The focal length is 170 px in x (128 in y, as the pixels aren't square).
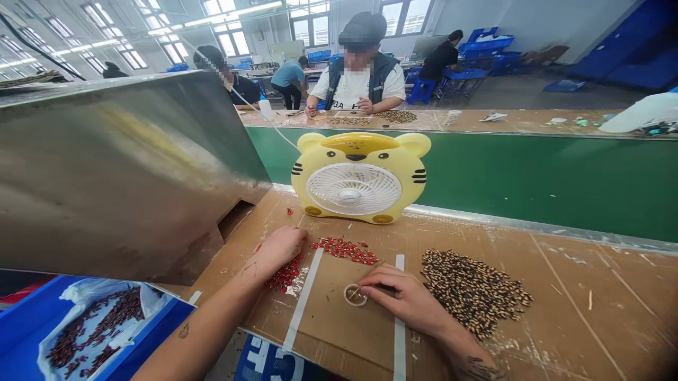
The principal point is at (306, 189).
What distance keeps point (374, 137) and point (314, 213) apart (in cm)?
27.2

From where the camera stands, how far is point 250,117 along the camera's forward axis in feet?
4.020

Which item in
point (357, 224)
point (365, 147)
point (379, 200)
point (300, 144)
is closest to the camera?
point (365, 147)

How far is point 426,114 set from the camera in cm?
96.4

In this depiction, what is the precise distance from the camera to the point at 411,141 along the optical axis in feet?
0.799

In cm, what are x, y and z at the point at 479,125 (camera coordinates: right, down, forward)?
(84.9, -41.9, 81.3)

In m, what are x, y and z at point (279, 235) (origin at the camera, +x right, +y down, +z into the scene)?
(-0.053, 0.119, 0.324)

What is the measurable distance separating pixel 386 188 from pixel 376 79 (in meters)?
1.144

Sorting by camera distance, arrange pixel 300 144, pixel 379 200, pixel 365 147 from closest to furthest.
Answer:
pixel 365 147 → pixel 300 144 → pixel 379 200

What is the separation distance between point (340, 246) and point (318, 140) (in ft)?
1.011

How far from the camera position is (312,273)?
34.9 cm

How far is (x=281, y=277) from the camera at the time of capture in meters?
0.343

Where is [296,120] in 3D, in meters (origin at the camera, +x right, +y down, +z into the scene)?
(-0.067, -0.598, 1.089)

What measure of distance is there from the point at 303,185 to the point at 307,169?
0.056m

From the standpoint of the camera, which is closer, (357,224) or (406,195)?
(406,195)

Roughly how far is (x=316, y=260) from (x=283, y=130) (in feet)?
3.408

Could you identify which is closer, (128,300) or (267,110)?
(128,300)

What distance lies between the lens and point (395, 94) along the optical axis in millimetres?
1055

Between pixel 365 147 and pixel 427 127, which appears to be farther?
pixel 427 127

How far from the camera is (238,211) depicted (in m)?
0.502

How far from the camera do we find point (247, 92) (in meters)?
1.443

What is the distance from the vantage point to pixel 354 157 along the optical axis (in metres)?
0.270

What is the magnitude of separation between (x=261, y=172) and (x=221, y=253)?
0.974ft
